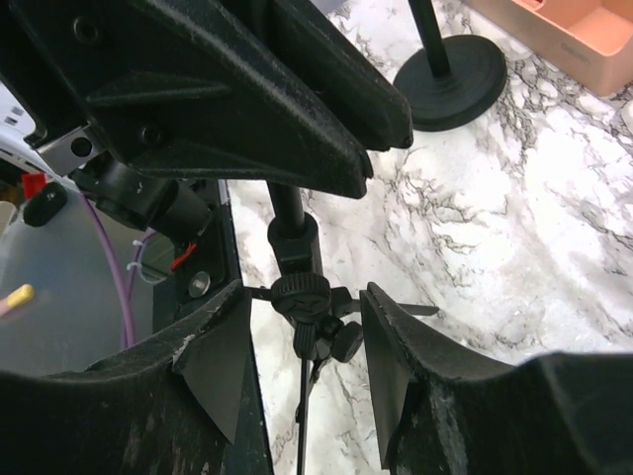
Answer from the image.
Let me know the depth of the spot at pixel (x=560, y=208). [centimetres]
28.5 cm from the camera.
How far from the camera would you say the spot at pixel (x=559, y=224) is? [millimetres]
It's 281 mm away.
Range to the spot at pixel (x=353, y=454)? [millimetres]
Roughly 283 mm from the viewpoint.
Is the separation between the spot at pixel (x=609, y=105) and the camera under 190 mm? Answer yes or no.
No
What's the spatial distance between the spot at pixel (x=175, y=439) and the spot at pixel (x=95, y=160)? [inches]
Approximately 13.6 in.
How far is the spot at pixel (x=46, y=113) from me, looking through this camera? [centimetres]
11.1 cm from the camera.
